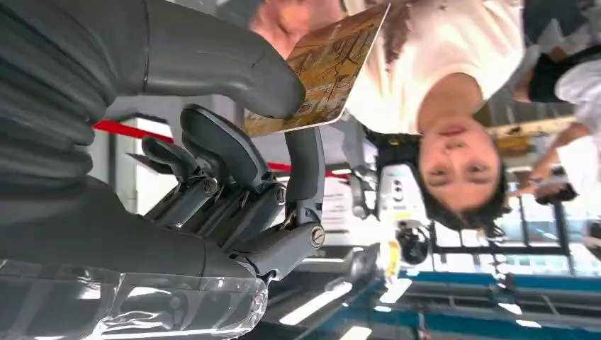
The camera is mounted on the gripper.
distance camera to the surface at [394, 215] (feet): 5.1
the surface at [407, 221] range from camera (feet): 5.1
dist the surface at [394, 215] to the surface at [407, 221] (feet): 0.2
